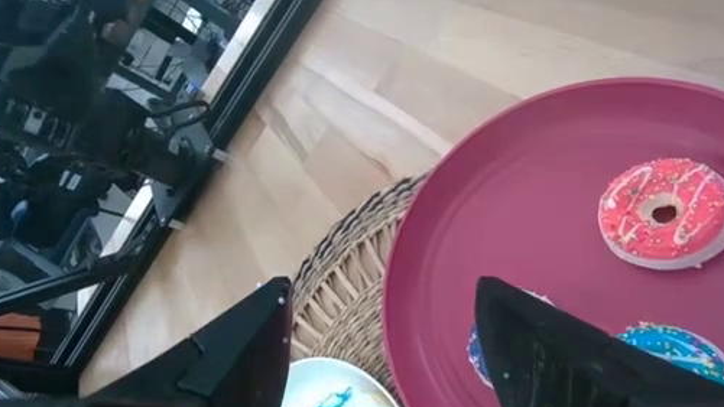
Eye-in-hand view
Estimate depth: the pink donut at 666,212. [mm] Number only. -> 197
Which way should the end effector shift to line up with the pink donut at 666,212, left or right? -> right
